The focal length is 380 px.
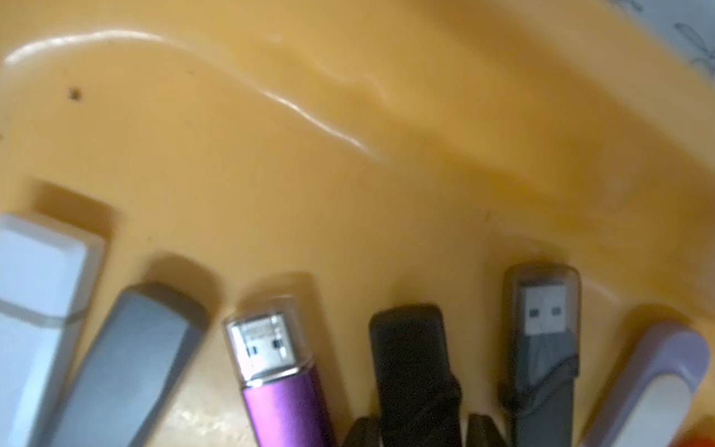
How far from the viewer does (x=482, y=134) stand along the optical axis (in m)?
0.090

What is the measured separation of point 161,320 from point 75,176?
3.5cm

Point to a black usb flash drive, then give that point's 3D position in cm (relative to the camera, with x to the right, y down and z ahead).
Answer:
[417, 391], at (1.5, 3.8, 9.1)

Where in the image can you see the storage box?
(297,3)

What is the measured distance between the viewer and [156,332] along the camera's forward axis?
9.2cm

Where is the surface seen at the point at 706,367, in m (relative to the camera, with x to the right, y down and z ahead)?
(0.095, 0.037, 0.087)

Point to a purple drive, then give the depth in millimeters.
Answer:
(286,422), 95 millimeters

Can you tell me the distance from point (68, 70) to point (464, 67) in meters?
0.087

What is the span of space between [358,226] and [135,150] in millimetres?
52

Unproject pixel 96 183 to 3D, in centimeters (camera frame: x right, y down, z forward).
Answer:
(-5.7, -0.8, 9.5)

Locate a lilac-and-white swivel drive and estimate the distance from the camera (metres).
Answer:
(640,427), 0.088 metres

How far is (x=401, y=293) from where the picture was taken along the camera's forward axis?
96 millimetres

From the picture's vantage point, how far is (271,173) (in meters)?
0.093

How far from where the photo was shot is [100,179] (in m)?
0.095

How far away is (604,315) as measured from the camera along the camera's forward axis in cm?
9.4

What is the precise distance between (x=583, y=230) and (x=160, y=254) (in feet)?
0.345

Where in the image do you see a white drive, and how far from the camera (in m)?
(15, 346), 0.093 m

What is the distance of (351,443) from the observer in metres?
0.083

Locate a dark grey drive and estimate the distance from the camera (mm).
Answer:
[542, 380], 89 mm

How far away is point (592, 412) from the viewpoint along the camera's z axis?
3.90 inches
